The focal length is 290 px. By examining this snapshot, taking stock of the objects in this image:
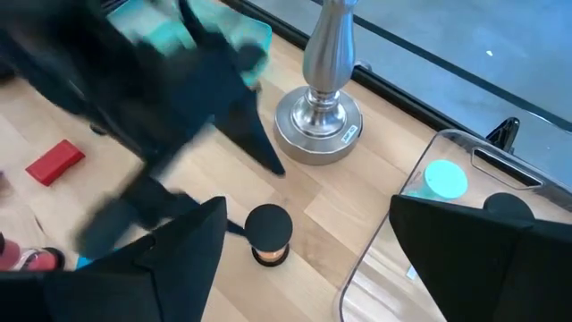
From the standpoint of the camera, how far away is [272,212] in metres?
0.287

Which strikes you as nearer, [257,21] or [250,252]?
[250,252]

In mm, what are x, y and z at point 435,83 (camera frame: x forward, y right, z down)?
(1625, 847, -428)

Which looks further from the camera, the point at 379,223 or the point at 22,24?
the point at 379,223

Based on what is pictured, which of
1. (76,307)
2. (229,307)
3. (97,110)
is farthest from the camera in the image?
(229,307)

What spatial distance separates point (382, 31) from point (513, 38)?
32.38 inches

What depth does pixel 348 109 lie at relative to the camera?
0.427 metres

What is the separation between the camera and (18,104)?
46.5 centimetres

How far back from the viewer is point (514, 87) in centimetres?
162.0

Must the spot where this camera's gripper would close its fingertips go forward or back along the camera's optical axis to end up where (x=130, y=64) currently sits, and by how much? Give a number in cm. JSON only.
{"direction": "forward", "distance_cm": 6.2}

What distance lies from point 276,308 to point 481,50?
2048mm

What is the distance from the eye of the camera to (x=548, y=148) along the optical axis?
4.691 ft

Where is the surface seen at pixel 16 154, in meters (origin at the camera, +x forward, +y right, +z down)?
(0.421, -0.393, -0.008)

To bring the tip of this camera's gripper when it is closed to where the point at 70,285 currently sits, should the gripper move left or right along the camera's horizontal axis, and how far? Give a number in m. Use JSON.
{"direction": "left", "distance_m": 0.040}

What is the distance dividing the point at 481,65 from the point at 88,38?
205.2 cm

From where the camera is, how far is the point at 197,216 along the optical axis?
0.281 ft

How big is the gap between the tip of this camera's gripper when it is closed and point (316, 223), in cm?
28.3

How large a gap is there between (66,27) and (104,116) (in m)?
0.054

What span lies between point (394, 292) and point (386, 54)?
1665mm

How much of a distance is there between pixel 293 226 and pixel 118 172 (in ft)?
0.853

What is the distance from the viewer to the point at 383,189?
40.8 centimetres

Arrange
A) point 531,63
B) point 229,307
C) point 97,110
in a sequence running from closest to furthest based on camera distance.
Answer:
1. point 97,110
2. point 229,307
3. point 531,63

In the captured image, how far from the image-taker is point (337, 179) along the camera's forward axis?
0.414 metres

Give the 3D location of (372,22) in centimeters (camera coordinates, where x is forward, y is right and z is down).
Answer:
(187.3, 56.4, -88.7)

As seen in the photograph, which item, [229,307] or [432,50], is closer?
[229,307]

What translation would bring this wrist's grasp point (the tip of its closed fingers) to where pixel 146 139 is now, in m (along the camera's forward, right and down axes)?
(0.069, -0.096, -0.031)

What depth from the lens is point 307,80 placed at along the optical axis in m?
0.342
